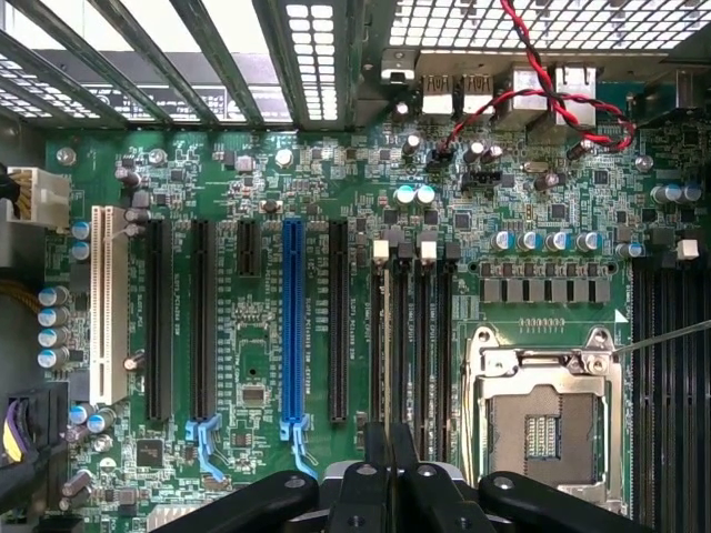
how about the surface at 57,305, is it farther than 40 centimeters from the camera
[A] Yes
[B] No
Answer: B
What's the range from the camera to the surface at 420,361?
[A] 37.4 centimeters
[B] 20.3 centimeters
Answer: B
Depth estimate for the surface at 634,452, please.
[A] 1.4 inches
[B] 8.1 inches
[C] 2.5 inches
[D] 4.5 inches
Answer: B
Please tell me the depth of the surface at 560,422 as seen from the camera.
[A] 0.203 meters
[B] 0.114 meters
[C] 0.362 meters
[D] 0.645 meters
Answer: A
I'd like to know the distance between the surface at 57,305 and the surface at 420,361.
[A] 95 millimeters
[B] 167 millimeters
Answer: B
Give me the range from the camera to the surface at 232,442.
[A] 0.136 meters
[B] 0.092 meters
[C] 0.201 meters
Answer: C
